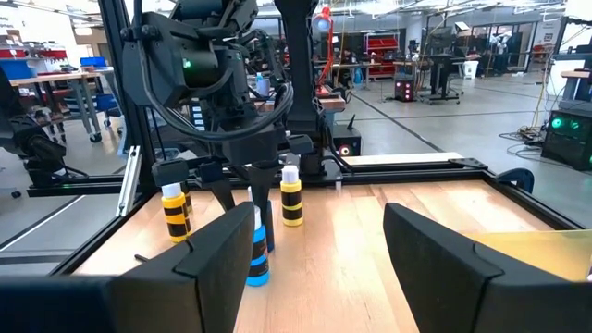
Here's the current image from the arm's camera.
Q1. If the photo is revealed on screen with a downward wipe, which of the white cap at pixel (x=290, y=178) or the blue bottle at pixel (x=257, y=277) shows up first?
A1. the white cap

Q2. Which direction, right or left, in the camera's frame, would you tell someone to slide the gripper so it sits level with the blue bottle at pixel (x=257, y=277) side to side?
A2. left

